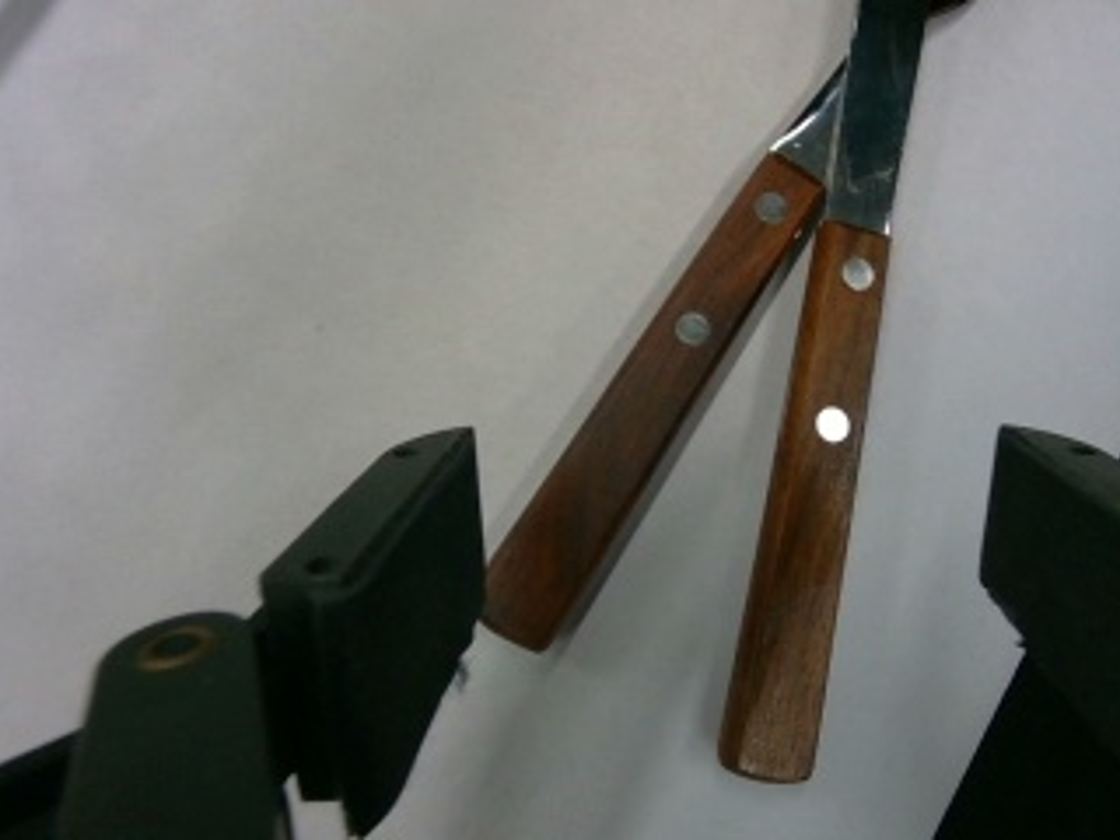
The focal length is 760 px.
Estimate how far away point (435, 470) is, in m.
0.084
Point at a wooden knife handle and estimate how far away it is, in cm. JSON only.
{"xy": [554, 558], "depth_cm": 12.9}
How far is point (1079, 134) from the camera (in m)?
0.153
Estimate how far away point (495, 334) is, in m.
0.142
